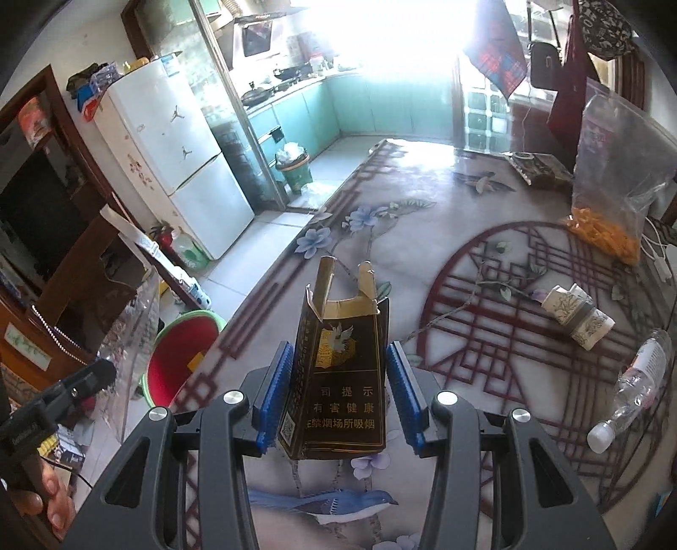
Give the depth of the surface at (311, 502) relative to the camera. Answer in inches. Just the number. 7.3
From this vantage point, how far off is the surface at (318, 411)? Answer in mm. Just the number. 99
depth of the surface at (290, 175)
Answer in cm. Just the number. 184.1
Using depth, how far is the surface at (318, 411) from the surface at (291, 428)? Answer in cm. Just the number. 1.4
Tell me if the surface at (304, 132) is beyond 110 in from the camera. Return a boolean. False
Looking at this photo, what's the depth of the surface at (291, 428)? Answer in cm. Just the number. 9.6
